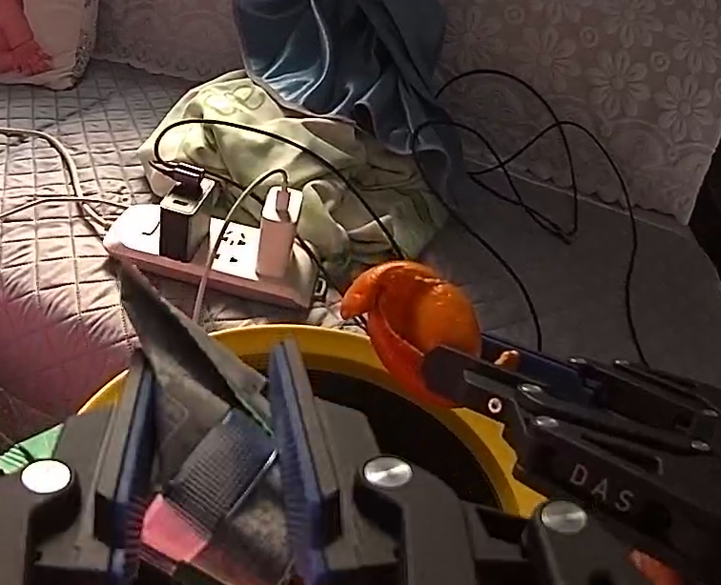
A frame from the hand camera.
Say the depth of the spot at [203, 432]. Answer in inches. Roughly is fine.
4 inches, roughly.

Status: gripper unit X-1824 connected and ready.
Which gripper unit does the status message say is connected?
The connected gripper unit is X-1824.

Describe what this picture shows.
A gripper holds a dark, flat piece of material over a round yellow-rimmed container while another gripper holds an orange peel, with a power strip, cables and cloths on a quilted surface behind them.

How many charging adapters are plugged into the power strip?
There are two charging adapters plugged into the power strip.

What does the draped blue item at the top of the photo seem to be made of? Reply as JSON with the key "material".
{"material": "fabric"}

